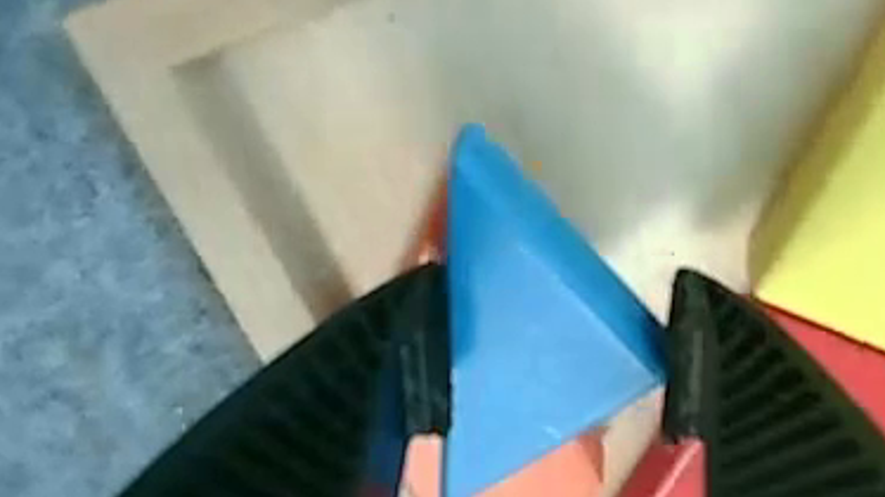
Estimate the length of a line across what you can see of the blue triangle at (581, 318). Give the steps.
Actual size ≈ 2.3 cm
Edges: (450, 315), (653, 320)
Apparent size = √((653 - 450)² + (320 - 315)²) = 203 px
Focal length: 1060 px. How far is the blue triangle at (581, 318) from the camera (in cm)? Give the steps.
Distance = focal length × actual size / apparent size = 1060 × 2.3 / 203 = 12.0 cm
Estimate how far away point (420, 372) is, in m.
0.109
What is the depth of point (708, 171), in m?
0.128
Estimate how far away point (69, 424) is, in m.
0.150
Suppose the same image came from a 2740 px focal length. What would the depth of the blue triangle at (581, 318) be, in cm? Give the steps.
Distance = focal length × actual size / apparent size = 2740 × 2.3 / 203 = 31.0 cm
